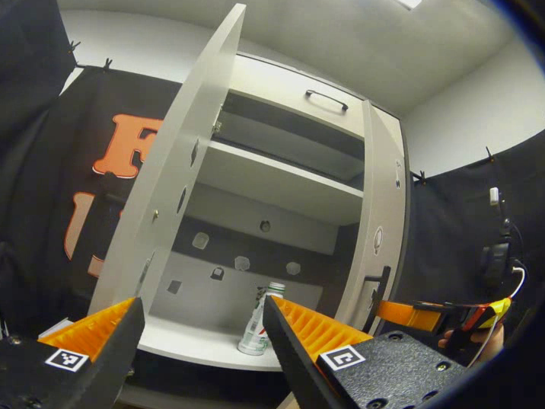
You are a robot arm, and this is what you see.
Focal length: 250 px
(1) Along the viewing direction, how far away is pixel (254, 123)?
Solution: around 626 millimetres
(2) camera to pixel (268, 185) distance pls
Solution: around 597 millimetres
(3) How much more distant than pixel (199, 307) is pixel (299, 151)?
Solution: around 102 millimetres
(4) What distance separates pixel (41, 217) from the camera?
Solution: around 564 millimetres
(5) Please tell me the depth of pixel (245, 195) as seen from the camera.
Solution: around 712 millimetres
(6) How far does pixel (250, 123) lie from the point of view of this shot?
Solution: around 624 millimetres
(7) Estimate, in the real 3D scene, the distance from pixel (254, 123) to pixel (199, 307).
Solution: around 605 millimetres
